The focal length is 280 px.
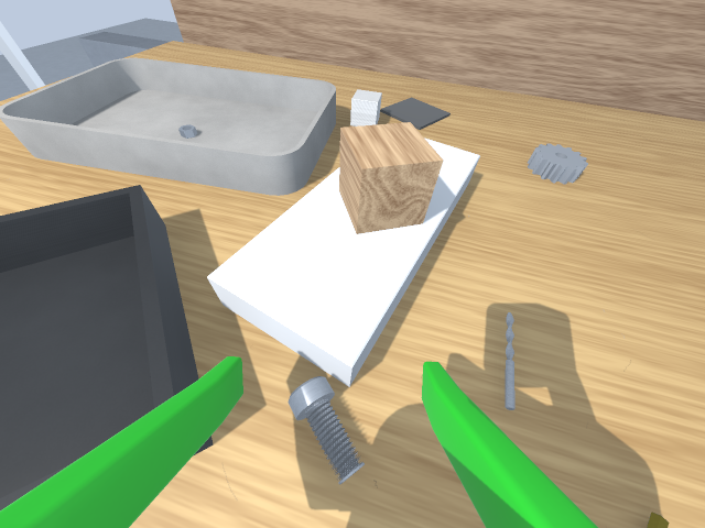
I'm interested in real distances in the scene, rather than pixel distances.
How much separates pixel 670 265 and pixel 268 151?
0.326 m

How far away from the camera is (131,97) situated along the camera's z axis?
1.052 feet

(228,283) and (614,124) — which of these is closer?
(228,283)

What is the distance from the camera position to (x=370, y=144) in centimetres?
14.4

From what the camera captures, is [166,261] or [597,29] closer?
[166,261]

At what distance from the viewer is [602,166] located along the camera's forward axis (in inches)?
11.02

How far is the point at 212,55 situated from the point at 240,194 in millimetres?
368

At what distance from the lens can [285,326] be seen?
0.124 metres

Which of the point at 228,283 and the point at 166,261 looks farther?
the point at 166,261

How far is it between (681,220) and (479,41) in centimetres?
33.9

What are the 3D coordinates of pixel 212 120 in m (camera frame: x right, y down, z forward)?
(-0.147, -0.151, 0.295)

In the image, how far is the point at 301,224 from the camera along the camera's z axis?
164 mm

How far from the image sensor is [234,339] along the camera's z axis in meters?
0.147

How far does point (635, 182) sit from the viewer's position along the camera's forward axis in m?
0.265

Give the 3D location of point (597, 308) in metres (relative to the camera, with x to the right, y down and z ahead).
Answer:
(0.149, 0.027, 0.171)

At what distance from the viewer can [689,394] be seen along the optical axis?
141 mm

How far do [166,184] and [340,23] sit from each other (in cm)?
38.6
